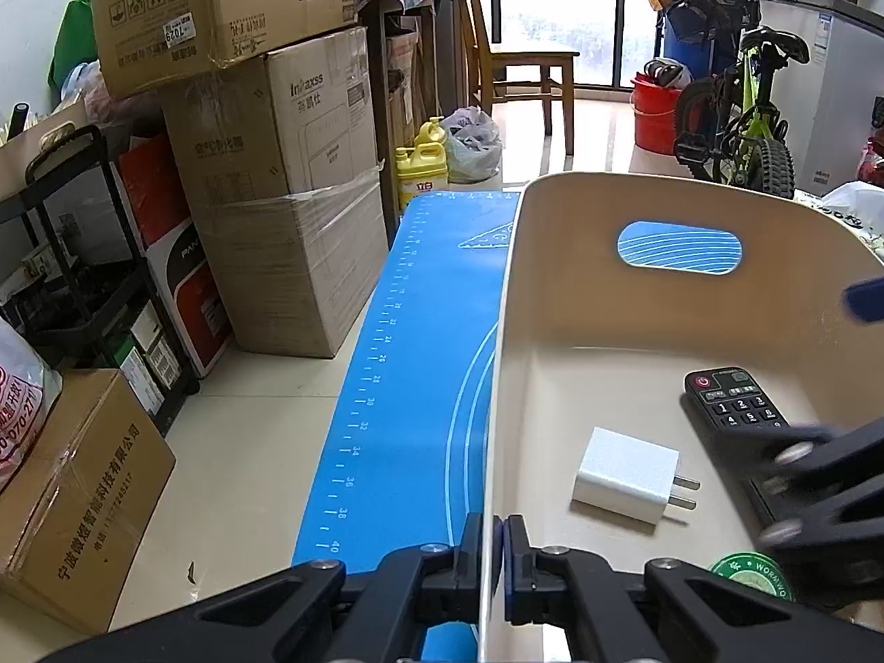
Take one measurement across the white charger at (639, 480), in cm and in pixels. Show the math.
Physical size ≈ 3.8 cm
Edges: (628, 516), (651, 443)
Apparent size = √((651 - 628)² + (516 - 443)²) = 77 px
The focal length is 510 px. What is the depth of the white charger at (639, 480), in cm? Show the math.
Depth = focal length · physical size / apparent size = 510 · 3.8 / 77 = 25.2 cm
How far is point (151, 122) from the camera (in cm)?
67.5
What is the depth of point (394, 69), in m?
1.186
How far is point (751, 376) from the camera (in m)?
0.313
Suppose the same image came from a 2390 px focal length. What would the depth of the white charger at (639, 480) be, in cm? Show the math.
Depth = focal length · physical size / apparent size = 2390 · 3.8 / 77 = 117.9 cm
